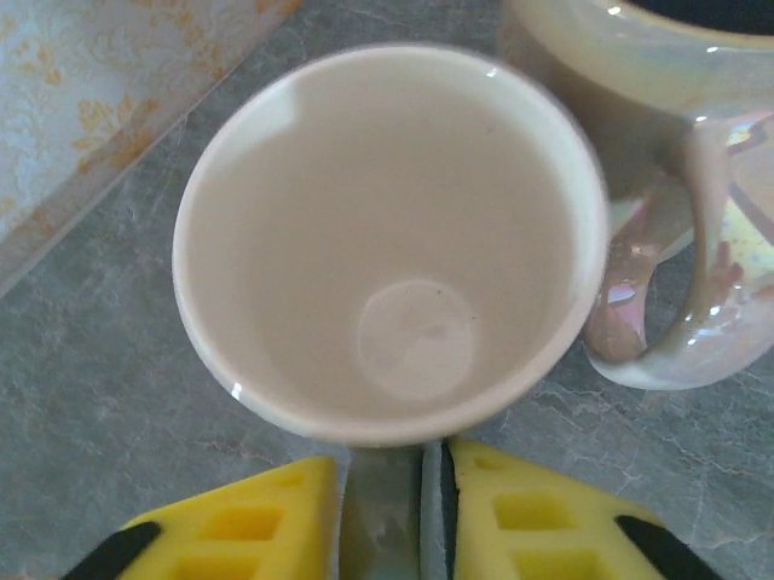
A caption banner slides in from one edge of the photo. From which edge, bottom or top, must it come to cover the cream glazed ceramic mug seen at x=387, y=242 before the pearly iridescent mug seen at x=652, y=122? Bottom
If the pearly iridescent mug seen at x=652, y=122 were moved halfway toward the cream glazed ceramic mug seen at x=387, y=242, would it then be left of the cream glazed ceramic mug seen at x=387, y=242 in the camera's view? No
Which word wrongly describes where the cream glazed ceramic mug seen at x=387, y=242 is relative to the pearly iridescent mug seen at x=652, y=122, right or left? Right
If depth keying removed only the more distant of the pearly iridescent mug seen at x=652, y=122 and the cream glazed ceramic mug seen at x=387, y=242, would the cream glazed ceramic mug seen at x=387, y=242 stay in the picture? No
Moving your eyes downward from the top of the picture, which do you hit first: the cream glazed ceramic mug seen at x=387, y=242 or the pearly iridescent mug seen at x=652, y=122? The pearly iridescent mug
